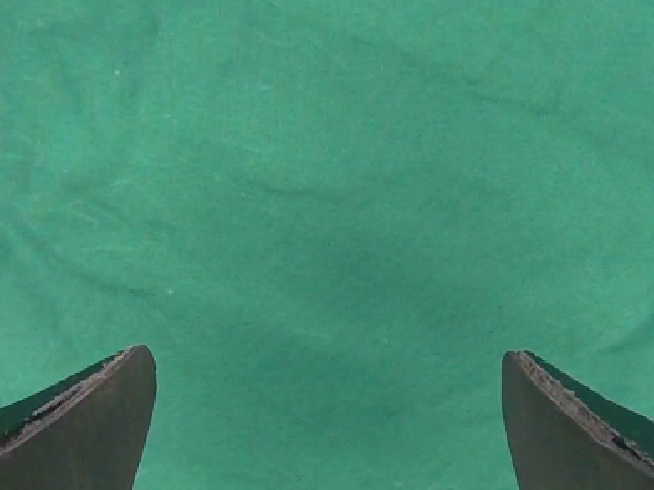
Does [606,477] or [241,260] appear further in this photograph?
[241,260]

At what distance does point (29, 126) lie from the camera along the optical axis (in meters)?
0.272

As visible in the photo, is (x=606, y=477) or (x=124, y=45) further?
(x=124, y=45)

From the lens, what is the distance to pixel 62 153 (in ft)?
0.896

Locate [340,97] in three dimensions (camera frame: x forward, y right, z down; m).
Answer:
(0.272, 0.006, -0.060)

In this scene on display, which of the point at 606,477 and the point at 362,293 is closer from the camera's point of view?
the point at 606,477

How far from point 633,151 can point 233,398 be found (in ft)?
0.656

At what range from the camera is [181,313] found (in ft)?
0.917

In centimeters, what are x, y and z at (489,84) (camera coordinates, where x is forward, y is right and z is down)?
(27.2, 6.7, -6.6)

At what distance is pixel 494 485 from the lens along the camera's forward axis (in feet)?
0.942

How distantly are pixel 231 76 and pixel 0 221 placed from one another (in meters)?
0.112

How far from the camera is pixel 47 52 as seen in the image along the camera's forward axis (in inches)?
10.61

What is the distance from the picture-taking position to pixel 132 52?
0.885ft

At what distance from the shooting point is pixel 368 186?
0.903 ft

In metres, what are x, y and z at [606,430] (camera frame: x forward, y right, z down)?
(0.092, 0.041, 0.027)

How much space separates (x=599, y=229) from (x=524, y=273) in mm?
37

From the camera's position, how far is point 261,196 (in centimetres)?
27.5

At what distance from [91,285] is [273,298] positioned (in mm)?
76

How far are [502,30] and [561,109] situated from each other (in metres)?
0.040

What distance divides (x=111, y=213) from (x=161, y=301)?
0.042 meters

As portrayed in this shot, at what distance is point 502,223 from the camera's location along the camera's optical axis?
277mm
